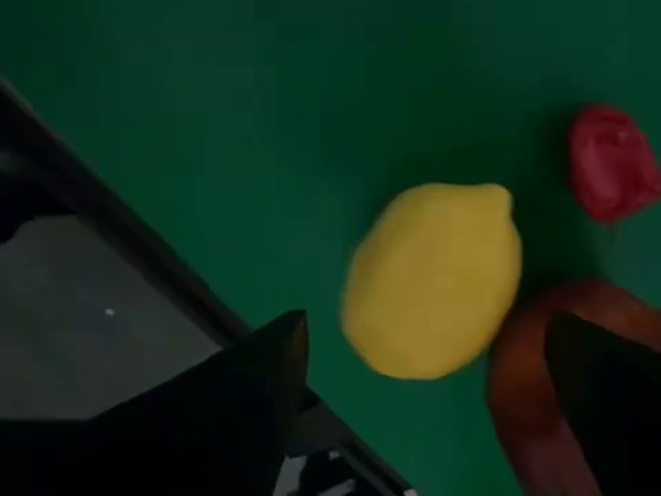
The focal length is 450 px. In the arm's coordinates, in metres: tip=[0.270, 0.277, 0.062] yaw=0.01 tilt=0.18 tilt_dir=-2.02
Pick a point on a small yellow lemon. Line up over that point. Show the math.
Small yellow lemon: pixel (434, 298)
Spot straight below the gripper: (432, 284)
Offset right in the image ≈ 0.001 m
Offset up in the image ≈ -0.004 m
Image right, in the arm's axes = (cos(yaw), sin(yaw)) = (cos(0.01), sin(0.01)) = (1.000, 0.010)
Image up, in the arm's axes = (-sin(yaw), cos(yaw)) = (-0.010, 1.000)
Move = offset right × image right + offset up × image up = 0.001 × (1.000, 0.010) + (-0.004) × (-0.010, 1.000) = (0.001, -0.004) m
Target = tip + move = (0.270, 0.277) + (0.001, -0.004) = (0.271, 0.273) m
Length of the move = √(0.001² + (-0.004)²) = 0.004 m
Lined up before moving (within 0.02 m)? 0.004 < 0.02, so yes
